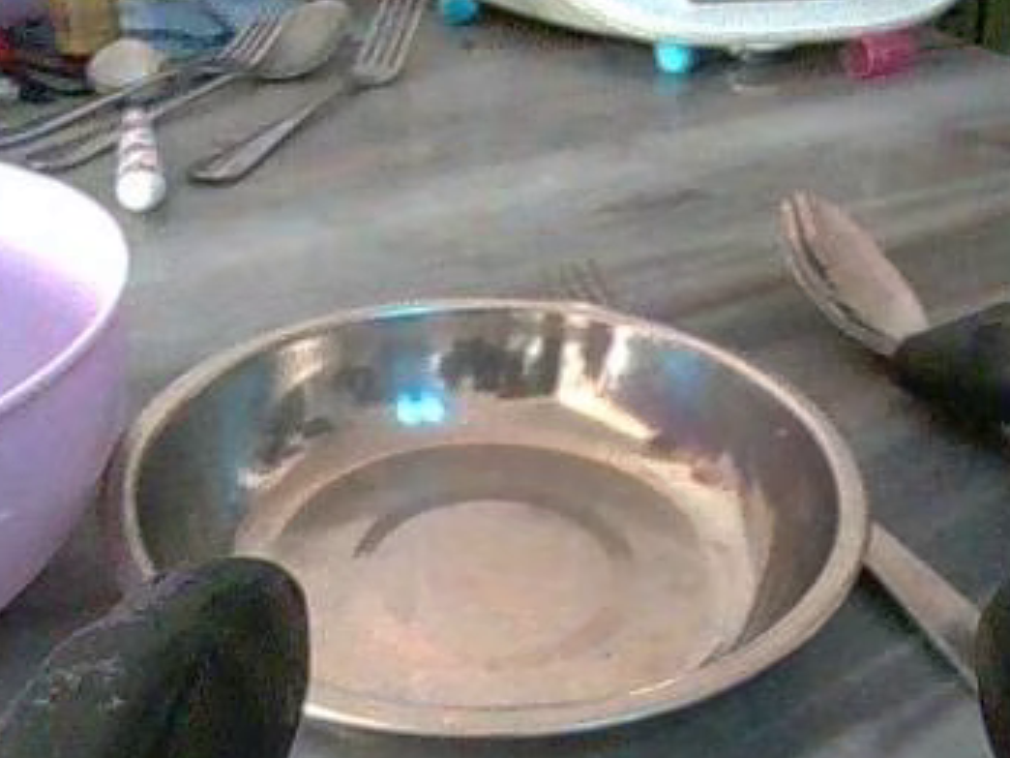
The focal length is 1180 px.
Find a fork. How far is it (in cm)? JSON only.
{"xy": [401, 7], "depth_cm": 59.3}
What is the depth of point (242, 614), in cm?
8.9
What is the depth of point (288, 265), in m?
0.359
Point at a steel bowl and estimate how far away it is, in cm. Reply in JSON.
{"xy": [555, 518], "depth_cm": 25.8}
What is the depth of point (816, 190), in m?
0.441
